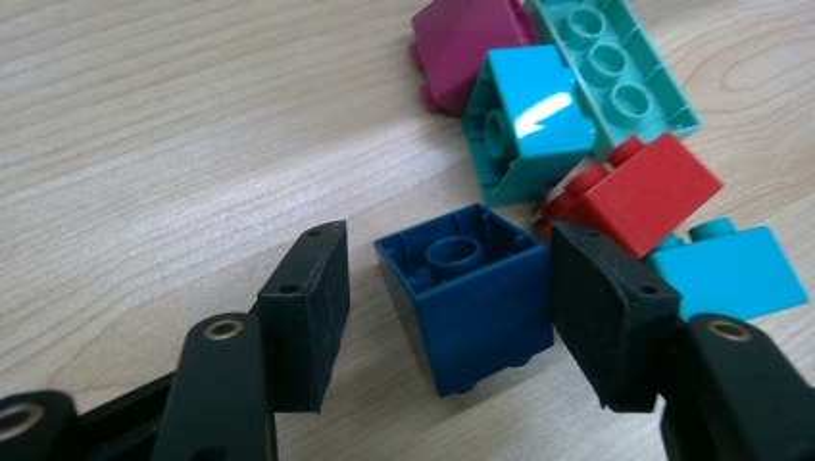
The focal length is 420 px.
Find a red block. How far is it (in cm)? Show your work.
Pixel: (641, 193)
Endpoints: (593, 168), (658, 241)
Size in the image = sqrt((658 - 593)^2 + (241 - 168)^2) = 98 px
True size: about 2.2 cm
Distance from the camera = focal length * true size / size in the image = 420 * 2.2 / 98 = 9.4 cm
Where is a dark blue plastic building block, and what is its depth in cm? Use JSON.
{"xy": [471, 289], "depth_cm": 7.5}
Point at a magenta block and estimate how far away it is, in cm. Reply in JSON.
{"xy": [462, 39], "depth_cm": 11.7}
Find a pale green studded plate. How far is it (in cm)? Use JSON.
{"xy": [617, 66], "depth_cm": 13.7}
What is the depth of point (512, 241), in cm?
8.6
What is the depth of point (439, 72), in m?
0.121
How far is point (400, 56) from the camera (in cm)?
14.1
